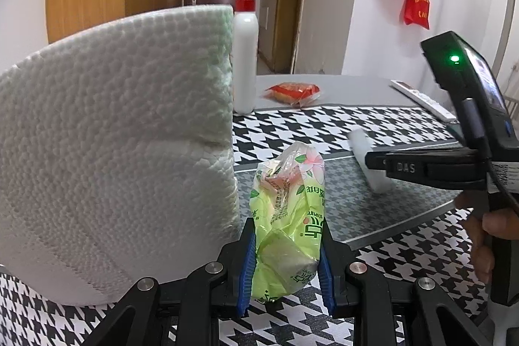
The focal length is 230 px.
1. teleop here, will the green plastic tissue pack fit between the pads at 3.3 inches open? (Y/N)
Y
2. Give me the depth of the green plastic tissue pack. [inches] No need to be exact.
From the lens, the green plastic tissue pack is about 5 inches away.
